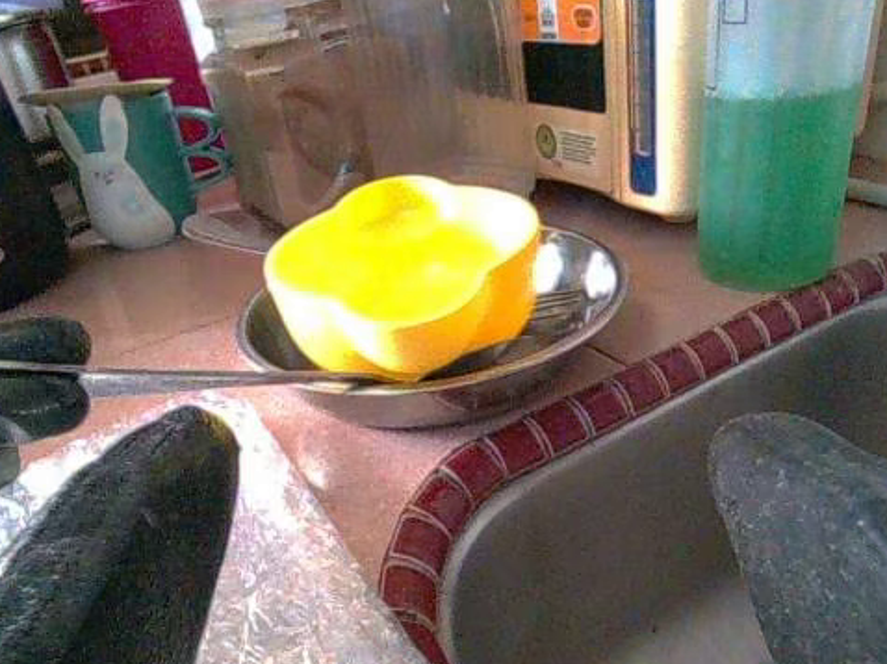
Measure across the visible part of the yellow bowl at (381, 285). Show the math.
Physical size ~ 10.4 cm
Edges: (286, 327), (538, 217)
Apparent size = sqrt((538 - 286)**2 + (327 - 217)**2) = 275 px
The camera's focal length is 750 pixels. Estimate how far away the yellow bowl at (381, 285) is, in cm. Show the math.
Depth = focal length * physical size / apparent size = 750 * 10.4 / 275 = 28.4 cm
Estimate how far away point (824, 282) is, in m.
0.331
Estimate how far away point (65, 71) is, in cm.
64.7
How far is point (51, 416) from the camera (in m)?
0.194
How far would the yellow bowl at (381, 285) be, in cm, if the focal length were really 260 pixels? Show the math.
Depth = focal length * physical size / apparent size = 260 * 10.4 / 275 = 9.8 cm
